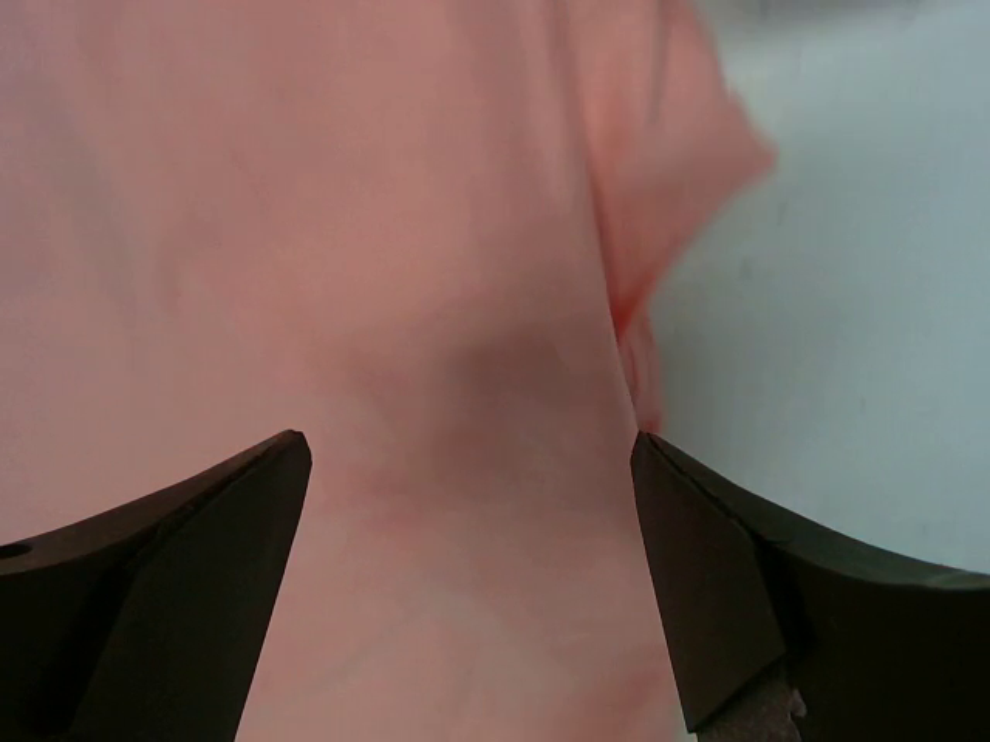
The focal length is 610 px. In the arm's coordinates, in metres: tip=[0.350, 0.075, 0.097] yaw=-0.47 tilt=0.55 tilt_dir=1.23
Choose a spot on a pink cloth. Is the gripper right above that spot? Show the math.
Pink cloth: pixel (351, 223)
Where the gripper would land: (498, 346)
Offset right in the image ≈ -0.053 m
Offset up in the image ≈ 0.046 m
Image right, in the arm's axes = (cos(yaw), sin(yaw)) = (cos(-0.47), sin(-0.47)) = (0.892, -0.453)
Image up, in the arm's axes = (-sin(yaw), cos(yaw)) = (0.453, 0.892)
Move = offset right · image right + offset up · image up = -0.053 · (0.892, -0.453) + 0.046 · (0.453, 0.892) = (-0.026, 0.065) m
Target = tip + move = (0.350, 0.075) + (-0.026, 0.065) = (0.324, 0.140) m
Length of the move = √((-0.026)² + 0.065²) = 0.070 m
Lined up (within 0.02 m)? 0.070 ≥ 0.02, so no
